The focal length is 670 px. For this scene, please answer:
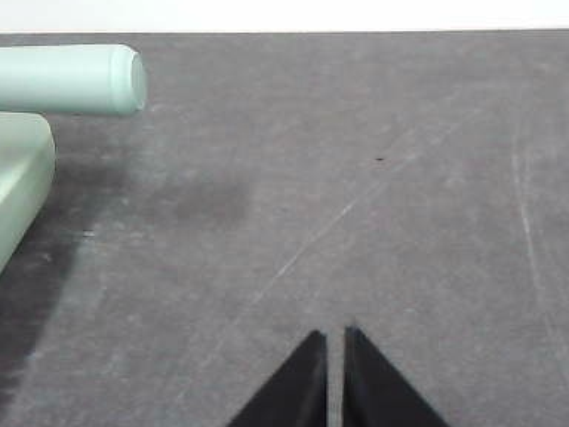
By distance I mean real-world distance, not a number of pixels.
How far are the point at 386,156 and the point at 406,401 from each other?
14.56 inches

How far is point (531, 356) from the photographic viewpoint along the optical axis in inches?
11.52

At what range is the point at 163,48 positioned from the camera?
0.656 meters

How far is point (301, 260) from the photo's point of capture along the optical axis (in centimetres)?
35.8

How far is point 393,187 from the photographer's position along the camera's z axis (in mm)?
418

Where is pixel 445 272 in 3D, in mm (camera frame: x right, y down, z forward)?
(84, 31, 344)

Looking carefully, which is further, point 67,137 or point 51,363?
point 67,137

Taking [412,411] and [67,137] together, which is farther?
[67,137]

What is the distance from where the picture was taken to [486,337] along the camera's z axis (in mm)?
304

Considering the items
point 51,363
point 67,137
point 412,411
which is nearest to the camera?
point 412,411

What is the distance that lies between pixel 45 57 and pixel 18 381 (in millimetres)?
138

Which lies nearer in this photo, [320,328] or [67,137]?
[320,328]

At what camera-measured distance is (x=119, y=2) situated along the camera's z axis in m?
0.691

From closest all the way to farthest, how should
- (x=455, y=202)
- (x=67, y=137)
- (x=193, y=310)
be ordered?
(x=193, y=310)
(x=455, y=202)
(x=67, y=137)

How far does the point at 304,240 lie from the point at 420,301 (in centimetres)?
7.8

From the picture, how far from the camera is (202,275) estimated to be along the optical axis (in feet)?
1.154

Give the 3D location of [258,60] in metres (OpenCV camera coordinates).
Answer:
(-0.024, -0.143, 0.622)

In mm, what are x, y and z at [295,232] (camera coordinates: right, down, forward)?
(6, 11, 380)

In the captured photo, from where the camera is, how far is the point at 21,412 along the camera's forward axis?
281 millimetres

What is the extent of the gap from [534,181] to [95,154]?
0.294m

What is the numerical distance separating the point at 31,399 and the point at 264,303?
108 millimetres

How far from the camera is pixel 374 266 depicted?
0.352 m

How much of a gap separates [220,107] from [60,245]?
198 millimetres
